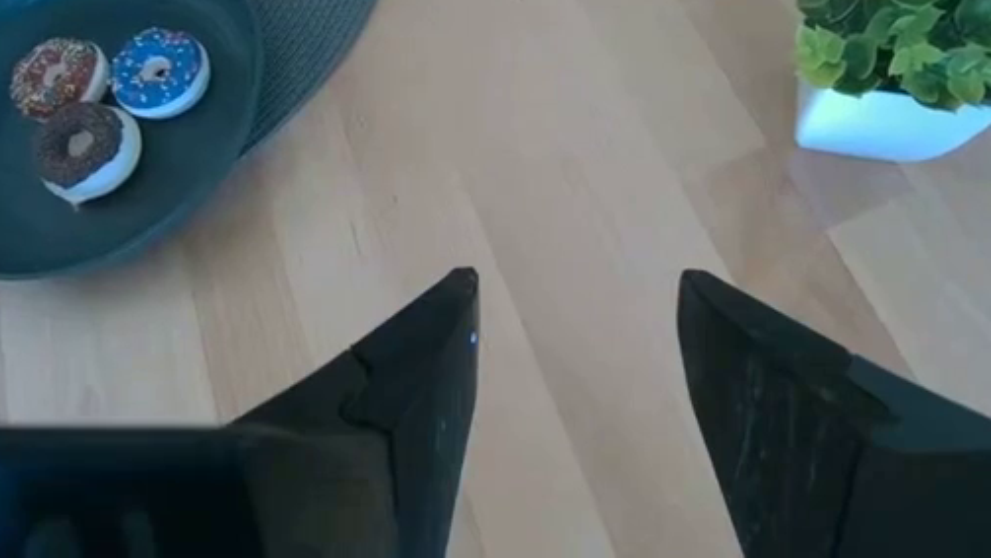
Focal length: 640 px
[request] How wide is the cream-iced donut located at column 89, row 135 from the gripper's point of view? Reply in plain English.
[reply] The width of the cream-iced donut located at column 89, row 135 is 4.8 centimeters.
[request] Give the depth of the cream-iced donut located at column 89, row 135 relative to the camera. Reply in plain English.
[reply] As far as I can tell, the cream-iced donut located at column 89, row 135 is 30.7 centimeters from the camera.
